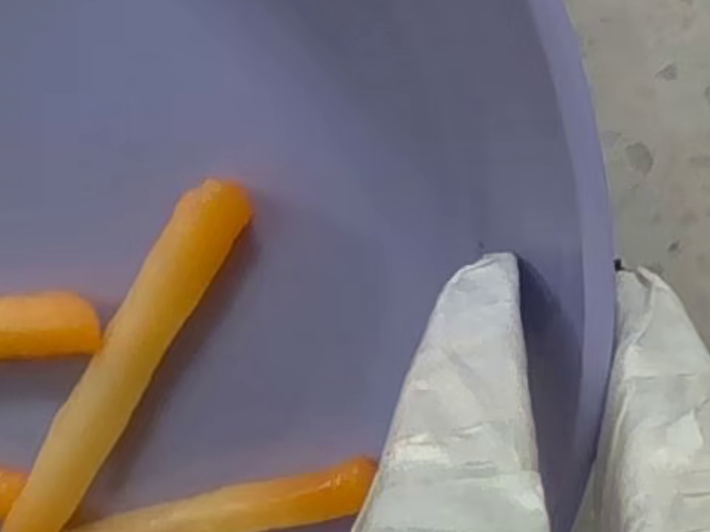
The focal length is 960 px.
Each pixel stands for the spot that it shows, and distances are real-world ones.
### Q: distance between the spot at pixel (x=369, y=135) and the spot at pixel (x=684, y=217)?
4.9 cm

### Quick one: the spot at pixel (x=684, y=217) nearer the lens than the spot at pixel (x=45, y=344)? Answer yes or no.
yes

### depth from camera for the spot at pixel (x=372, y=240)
15.3 cm

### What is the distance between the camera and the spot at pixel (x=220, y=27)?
14.8 cm

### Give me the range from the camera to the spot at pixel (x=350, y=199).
15.1 cm

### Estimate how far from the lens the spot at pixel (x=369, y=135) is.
14.6 cm

